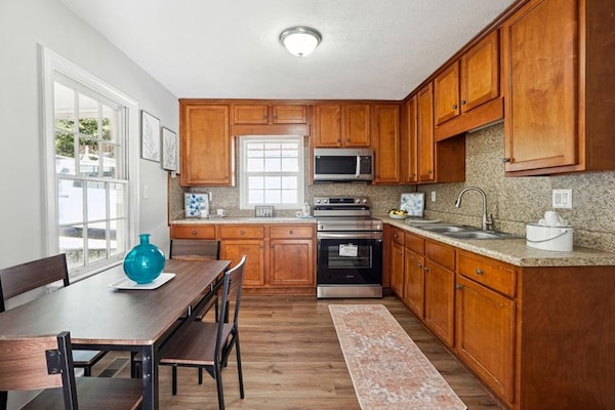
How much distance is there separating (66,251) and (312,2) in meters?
2.24

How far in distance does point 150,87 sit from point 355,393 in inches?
124

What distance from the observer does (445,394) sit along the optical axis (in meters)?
1.87

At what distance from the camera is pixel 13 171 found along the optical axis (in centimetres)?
153

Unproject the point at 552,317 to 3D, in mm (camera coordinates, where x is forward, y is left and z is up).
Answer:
(1531, -1210, -553)

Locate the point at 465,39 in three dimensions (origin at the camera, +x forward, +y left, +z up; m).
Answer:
(2.36, -1.21, 1.27)

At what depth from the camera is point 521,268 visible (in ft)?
4.99

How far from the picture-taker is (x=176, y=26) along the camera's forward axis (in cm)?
210

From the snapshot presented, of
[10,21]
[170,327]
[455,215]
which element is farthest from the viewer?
[455,215]

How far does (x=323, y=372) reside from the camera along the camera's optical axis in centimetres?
208

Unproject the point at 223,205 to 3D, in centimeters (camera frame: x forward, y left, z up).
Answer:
(412, 114, -1)

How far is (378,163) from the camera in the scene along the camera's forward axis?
154 inches

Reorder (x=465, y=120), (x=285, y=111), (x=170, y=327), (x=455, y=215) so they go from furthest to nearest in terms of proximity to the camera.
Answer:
(x=285, y=111), (x=455, y=215), (x=465, y=120), (x=170, y=327)

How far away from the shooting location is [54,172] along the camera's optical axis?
1785mm

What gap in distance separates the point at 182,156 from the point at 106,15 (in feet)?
6.31

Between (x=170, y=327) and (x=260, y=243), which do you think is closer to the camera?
(x=170, y=327)

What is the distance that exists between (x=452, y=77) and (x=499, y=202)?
114cm

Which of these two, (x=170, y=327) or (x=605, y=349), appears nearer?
(x=170, y=327)

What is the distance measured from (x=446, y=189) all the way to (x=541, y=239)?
5.74ft

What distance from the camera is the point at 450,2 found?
1910 mm

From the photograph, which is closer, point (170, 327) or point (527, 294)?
point (170, 327)

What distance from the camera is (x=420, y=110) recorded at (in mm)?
3418

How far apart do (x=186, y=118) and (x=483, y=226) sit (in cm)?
346
